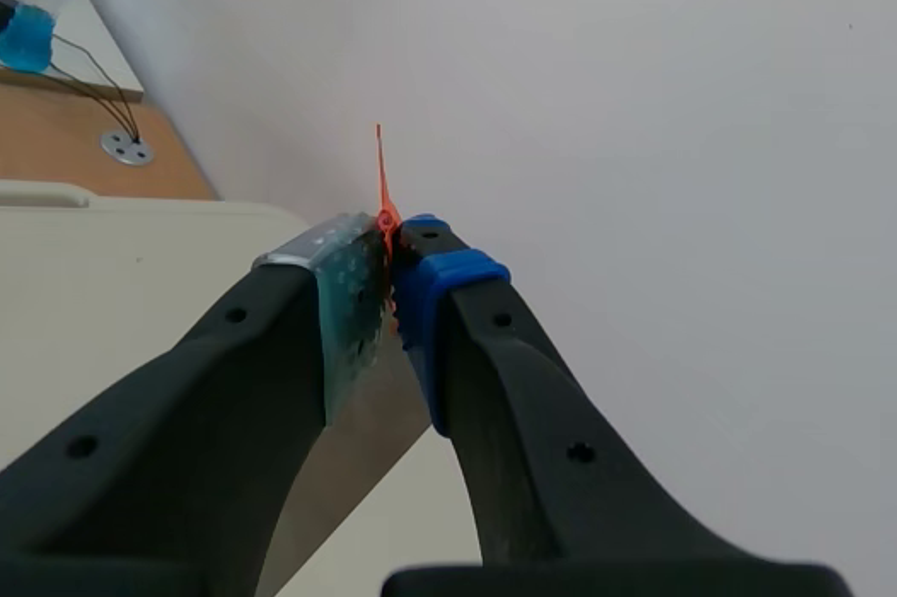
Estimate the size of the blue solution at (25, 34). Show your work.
True size ≈ 9.3 cm
Opposite edges: (20, 70), (30, 5)
Size in pixels = √((30 - 20)² + (70 - 5)²) = 66 px
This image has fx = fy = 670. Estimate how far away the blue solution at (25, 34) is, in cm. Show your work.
Depth = focal length × true size / size in pixels = 670 × 9.3 / 66 = 94.4 cm
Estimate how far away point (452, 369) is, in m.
0.099
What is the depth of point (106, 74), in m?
1.051
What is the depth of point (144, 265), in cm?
51.8
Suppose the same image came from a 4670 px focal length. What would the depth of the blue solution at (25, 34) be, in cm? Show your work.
Depth = focal length × true size / size in pixels = 4670 × 9.3 / 66 = 658.0 cm
